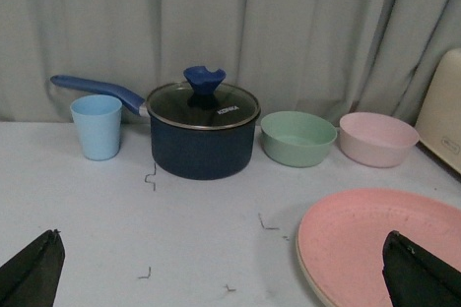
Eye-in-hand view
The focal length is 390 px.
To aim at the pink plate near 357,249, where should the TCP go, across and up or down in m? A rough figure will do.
right by 0.19 and down by 0.25

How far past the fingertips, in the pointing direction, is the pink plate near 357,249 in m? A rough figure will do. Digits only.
0.25

